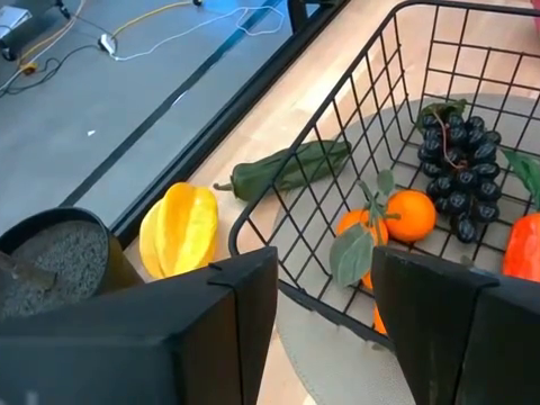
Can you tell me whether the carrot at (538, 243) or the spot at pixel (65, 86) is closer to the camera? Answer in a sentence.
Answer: For the carrot at (538, 243) versus the spot at pixel (65, 86), closer to the camera is the carrot at (538, 243).
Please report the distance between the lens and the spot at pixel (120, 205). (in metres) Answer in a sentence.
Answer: Measured from the camera, the spot at pixel (120, 205) is 1.637 metres away.
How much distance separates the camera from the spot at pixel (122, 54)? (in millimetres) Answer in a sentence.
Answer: In camera coordinates, the spot at pixel (122, 54) has a depth of 2434 millimetres.
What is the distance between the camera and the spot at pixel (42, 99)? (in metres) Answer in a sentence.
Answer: From where the picture was taken, the spot at pixel (42, 99) is about 2.330 metres away.
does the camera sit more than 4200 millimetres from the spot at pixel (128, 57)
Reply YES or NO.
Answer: NO
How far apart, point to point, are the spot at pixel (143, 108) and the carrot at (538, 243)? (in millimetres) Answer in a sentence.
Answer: The estimated distance from the carrot at (538, 243) to the spot at pixel (143, 108) is 2053 millimetres.
